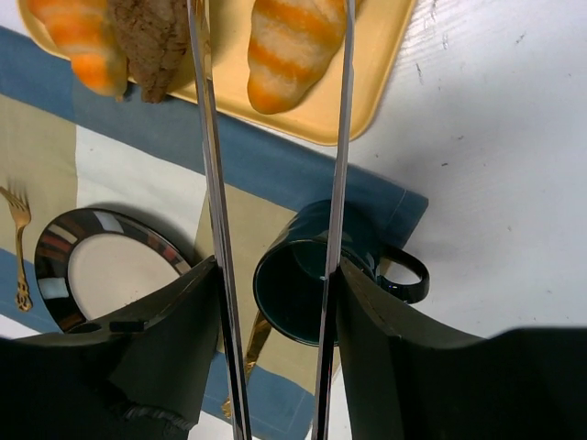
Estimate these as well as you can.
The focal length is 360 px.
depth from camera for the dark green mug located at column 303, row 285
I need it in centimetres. 31.6 cm
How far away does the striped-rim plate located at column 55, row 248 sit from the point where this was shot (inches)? 15.1 in
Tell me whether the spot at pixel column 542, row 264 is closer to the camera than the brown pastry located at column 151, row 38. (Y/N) N
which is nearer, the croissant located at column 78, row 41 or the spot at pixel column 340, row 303 the spot at pixel column 340, row 303
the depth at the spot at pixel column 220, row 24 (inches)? 10.7 in
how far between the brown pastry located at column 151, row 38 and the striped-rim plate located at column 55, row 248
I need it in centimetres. 27.1 cm
